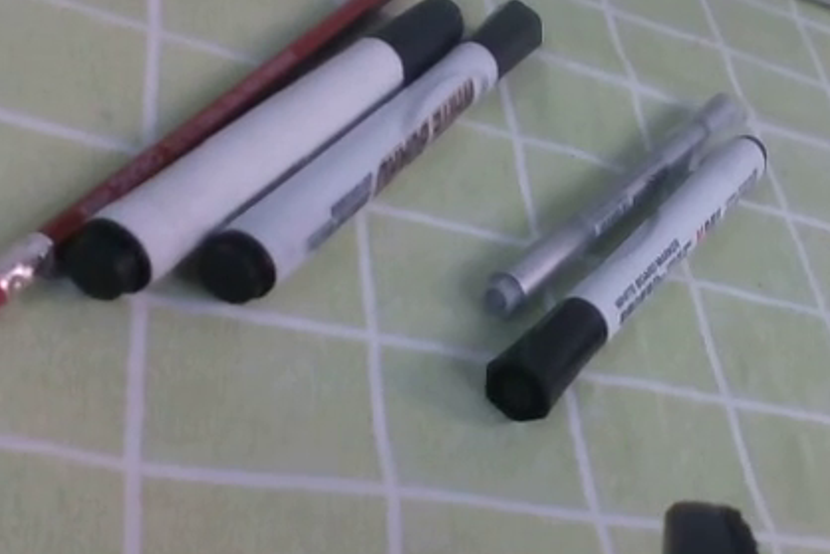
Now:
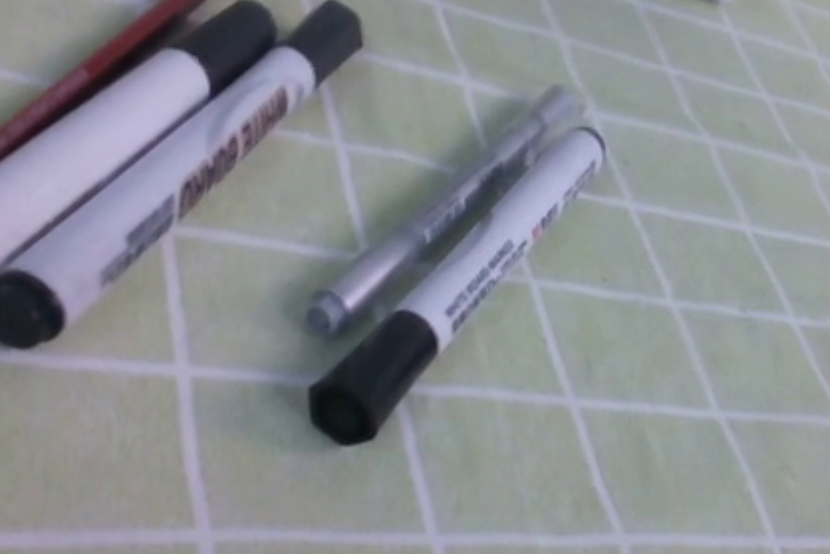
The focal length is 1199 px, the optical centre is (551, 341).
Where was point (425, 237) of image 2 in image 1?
[595, 230]
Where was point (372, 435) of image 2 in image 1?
[544, 414]
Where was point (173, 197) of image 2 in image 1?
[371, 175]
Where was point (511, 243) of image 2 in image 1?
[677, 242]
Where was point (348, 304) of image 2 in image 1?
[524, 288]
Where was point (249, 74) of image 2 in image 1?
[439, 65]
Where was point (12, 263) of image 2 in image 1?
[231, 224]
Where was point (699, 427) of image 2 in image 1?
out of view
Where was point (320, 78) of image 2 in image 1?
[501, 73]
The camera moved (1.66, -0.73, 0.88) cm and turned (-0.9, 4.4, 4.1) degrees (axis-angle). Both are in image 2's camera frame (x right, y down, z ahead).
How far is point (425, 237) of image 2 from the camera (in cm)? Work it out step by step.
Match in image 1: (595, 230)
Lens distortion: small
Corrected for the turn = (595, 230) rotated by (0.9, -4.4, -4.1) degrees = (494, 211)
Disparity in x = 494 - 425 = 69 px
Pixels from centre = 494 - 551 = -57 px
Depth = (focal length * move right - pixels from centre * move ahead) / disparity = (1199 * 1.66 - (-57) * 0.88) / 69 = (1990.34 - (-50.16)) / 69 = 2040.5 / 69 = 29.6 cm
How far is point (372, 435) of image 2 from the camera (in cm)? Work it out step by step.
Match in image 1: (544, 414)
Lens distortion: small
Corrected for the turn = (544, 414) rotated by (0.9, -4.4, -4.1) degrees = (456, 399)
Disparity in x = 456 - 372 = 84 px
Pixels from centre = 456 - 551 = -95 px
Depth = (focal length * move right - pixels from centre * move ahead) / disparity = (1199 * 1.66 - (-95) * 0.88) / 84 = (1990.34 - (-83.6)) / 84 = 2073.94 / 84 = 24.7 cm
